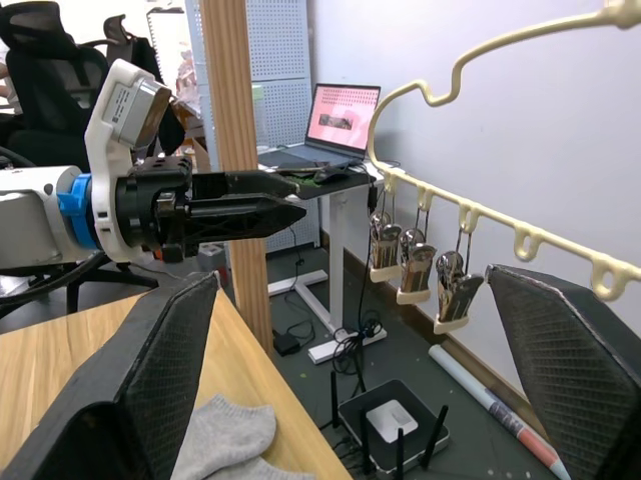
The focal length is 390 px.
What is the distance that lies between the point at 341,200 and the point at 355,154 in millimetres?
248

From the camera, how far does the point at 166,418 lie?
0.071 meters

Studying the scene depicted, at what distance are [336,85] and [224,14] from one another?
1.123 m

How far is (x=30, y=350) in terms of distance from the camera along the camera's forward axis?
48.5 cm

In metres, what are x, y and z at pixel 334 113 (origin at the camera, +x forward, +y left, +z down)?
(1.476, -0.052, -0.467)

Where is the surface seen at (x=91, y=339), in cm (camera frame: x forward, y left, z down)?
(50.4, 29.9, 13.4)

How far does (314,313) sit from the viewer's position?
1.558 meters

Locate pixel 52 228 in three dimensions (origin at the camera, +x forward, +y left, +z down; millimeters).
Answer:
(234, 162, -5)

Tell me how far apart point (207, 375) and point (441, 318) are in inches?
12.22

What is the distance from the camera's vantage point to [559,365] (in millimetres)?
76

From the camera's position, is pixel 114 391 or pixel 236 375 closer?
pixel 114 391

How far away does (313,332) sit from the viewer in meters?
1.463

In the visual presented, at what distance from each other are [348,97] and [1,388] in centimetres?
128.2

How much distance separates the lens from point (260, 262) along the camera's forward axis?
542 mm

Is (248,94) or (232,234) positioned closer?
(232,234)

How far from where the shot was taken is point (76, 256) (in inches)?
9.66

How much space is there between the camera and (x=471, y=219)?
0.668ft

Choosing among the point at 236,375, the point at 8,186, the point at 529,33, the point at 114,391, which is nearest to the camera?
the point at 114,391

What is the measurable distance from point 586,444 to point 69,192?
0.269m

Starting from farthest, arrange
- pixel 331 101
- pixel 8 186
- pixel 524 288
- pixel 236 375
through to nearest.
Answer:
pixel 331 101 → pixel 236 375 → pixel 8 186 → pixel 524 288

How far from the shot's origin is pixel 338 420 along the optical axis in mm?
1058

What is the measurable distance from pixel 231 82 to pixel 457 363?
3.944 ft

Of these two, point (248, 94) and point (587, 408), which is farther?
point (248, 94)
